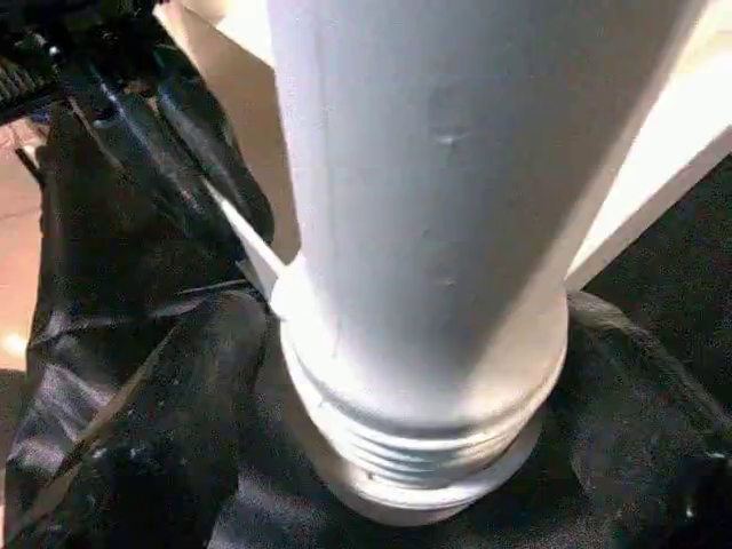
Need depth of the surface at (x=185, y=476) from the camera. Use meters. about 0.062 metres
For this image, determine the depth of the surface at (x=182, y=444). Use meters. about 0.061 metres
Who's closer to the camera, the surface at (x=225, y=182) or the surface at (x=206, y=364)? the surface at (x=206, y=364)
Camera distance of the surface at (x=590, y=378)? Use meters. about 0.074 metres
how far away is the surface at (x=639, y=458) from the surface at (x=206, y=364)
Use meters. about 0.067 metres
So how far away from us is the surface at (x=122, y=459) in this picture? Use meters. about 0.055 metres
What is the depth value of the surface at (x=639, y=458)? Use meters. about 0.065 metres
